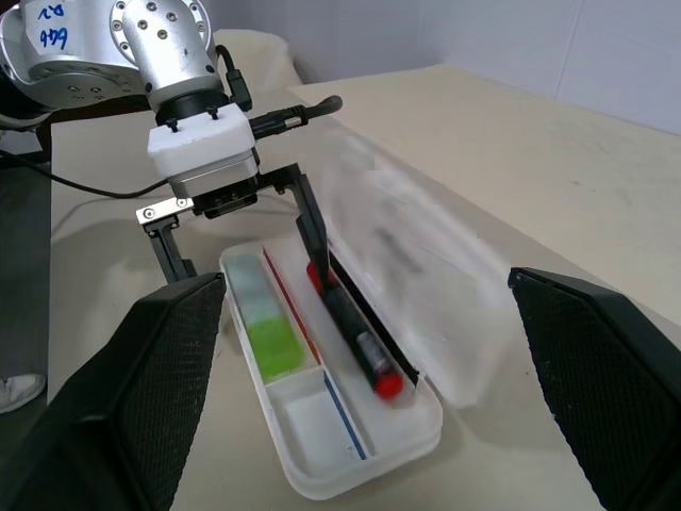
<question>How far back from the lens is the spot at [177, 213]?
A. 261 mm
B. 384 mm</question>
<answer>A. 261 mm</answer>
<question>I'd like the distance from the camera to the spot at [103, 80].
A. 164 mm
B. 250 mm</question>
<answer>B. 250 mm</answer>
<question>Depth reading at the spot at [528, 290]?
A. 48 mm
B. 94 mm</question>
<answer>B. 94 mm</answer>
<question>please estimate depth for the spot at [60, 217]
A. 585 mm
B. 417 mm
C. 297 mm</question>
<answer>B. 417 mm</answer>
